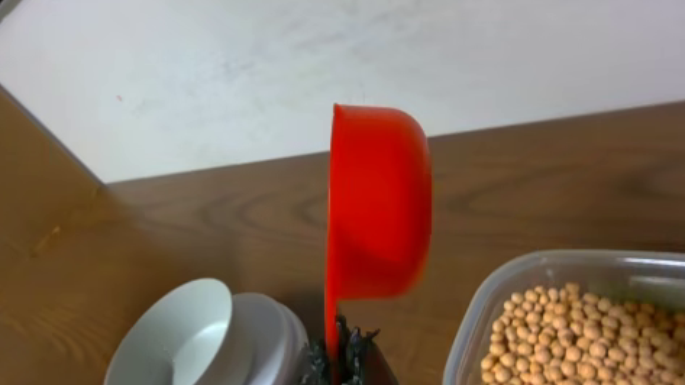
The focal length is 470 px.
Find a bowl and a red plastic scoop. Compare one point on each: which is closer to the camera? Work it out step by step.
Bowl: pixel (183, 355), depth ≈ 40.2 cm
Red plastic scoop: pixel (380, 194), depth ≈ 9.6 cm
Compare the depths: 9.6 < 40.2
Answer: red plastic scoop
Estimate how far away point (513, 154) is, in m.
0.432
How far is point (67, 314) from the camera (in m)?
0.681
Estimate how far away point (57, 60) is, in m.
0.769
